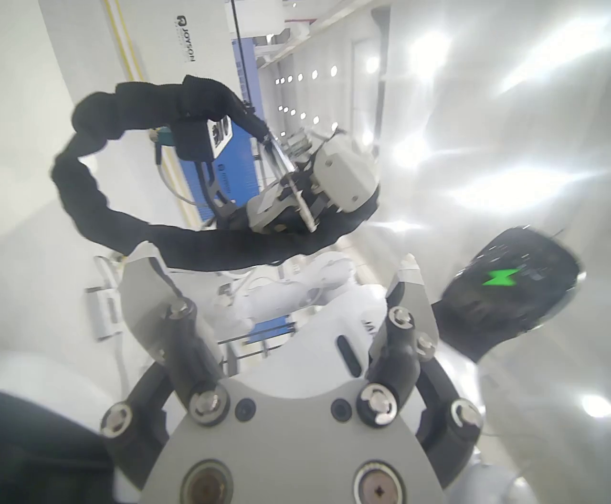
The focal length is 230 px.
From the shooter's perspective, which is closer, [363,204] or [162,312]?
[162,312]

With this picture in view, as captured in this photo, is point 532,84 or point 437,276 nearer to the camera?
point 532,84

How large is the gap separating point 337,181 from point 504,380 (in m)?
6.023

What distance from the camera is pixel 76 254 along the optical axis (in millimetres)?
1114

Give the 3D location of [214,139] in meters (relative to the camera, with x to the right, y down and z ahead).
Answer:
(-0.066, -0.091, 0.182)

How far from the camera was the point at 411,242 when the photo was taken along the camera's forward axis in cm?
549.6

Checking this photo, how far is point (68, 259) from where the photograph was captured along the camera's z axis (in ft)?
3.466

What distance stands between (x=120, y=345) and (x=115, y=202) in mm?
1006

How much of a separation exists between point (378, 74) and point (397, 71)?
1.436 feet

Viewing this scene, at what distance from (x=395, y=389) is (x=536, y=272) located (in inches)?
18.57

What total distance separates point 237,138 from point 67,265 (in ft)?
7.077

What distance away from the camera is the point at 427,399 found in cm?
7.7

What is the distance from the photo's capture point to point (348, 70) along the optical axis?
5295 mm

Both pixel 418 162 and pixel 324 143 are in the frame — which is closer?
pixel 324 143

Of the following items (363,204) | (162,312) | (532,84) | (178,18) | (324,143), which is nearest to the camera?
(162,312)

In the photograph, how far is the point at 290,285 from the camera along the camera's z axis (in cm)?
57.5

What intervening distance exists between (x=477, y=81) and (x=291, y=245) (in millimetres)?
5155

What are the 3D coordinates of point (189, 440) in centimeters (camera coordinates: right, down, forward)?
(-2.5, 4.5, 5.1)

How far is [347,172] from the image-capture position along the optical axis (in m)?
0.181

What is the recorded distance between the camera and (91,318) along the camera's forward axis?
111.1 cm

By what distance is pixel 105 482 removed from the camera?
0.498 m

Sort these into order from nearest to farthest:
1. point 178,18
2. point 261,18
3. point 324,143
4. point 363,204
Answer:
point 324,143 < point 363,204 < point 178,18 < point 261,18

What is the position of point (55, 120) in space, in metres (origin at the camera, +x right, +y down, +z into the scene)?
(-0.487, -0.264, 0.415)
